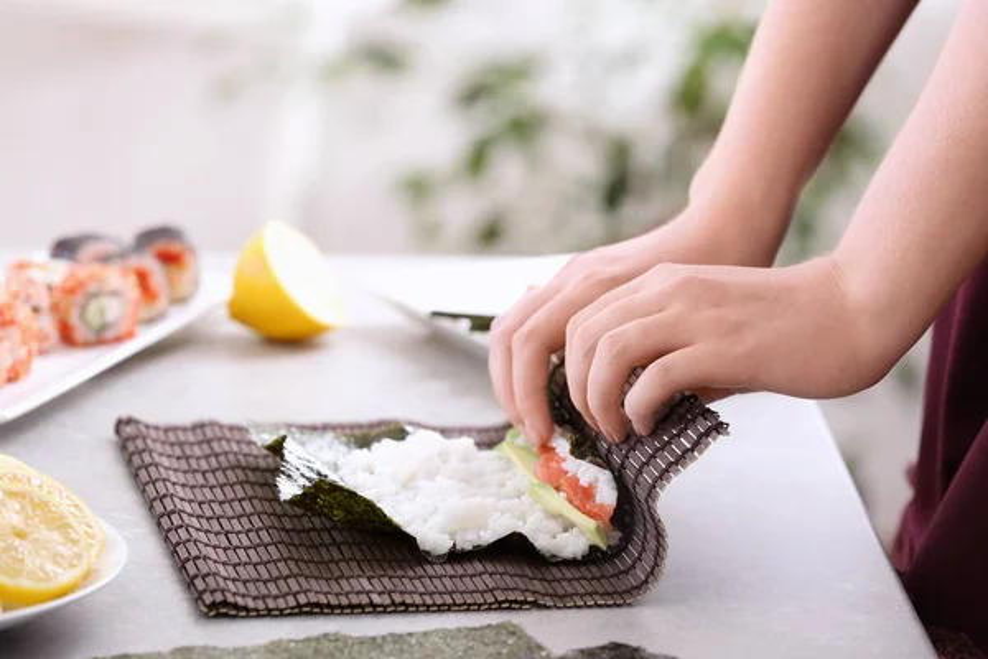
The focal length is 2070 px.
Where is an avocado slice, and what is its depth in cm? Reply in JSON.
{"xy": [552, 495], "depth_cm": 86.3}
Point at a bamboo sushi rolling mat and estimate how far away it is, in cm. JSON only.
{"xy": [389, 567], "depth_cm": 82.4}
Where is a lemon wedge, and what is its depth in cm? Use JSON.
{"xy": [284, 287], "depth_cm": 118.6}
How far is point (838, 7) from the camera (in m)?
0.99
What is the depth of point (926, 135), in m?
0.82
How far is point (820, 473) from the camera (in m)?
0.99
